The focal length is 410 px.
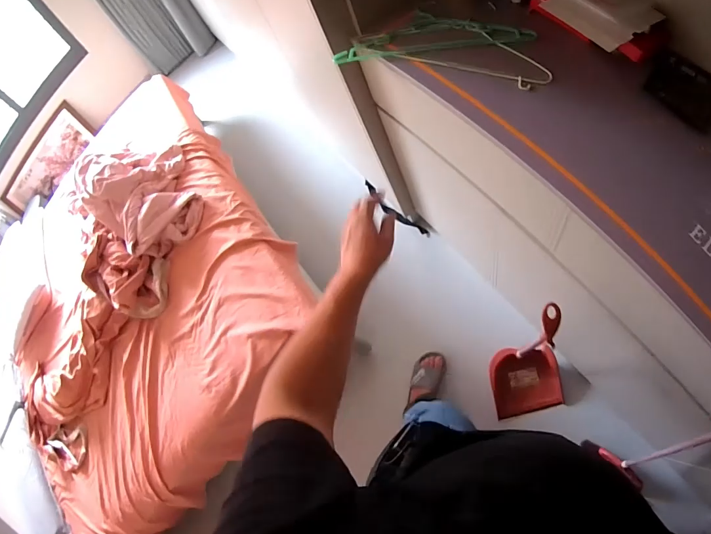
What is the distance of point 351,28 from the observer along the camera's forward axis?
0.729 m

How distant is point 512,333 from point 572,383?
435 mm

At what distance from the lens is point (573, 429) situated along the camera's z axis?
3.814 ft

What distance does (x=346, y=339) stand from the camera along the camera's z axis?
0.519m

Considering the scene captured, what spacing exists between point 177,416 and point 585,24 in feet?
4.722

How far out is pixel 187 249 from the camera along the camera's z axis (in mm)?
1290

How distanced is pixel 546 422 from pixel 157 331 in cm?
136.9

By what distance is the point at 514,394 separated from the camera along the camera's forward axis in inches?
49.38

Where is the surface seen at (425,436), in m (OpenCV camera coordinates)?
(0.095, 0.249, 0.550)

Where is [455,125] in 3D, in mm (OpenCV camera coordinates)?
(167, -252, 668)

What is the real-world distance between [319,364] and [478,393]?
1.112 m

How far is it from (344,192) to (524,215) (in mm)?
1178

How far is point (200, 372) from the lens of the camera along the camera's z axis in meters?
1.159

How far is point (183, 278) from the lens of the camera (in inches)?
49.96

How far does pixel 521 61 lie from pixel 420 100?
200 millimetres

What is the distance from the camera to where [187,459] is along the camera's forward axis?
1082mm

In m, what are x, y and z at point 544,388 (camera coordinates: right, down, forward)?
(0.640, 0.423, 1.236)

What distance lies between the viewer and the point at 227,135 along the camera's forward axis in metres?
2.089
